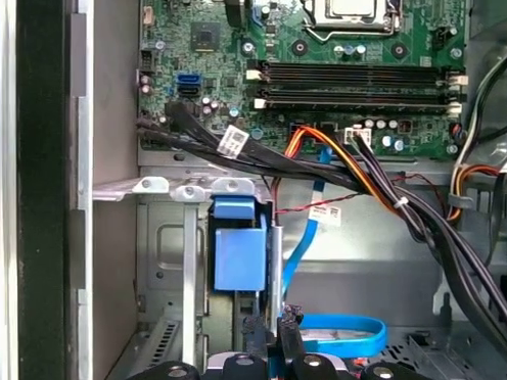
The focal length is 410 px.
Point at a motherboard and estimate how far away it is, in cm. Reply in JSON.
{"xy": [281, 27], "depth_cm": 30.2}
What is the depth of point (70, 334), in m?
0.16
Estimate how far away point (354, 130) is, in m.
0.28
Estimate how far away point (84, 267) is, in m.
0.16
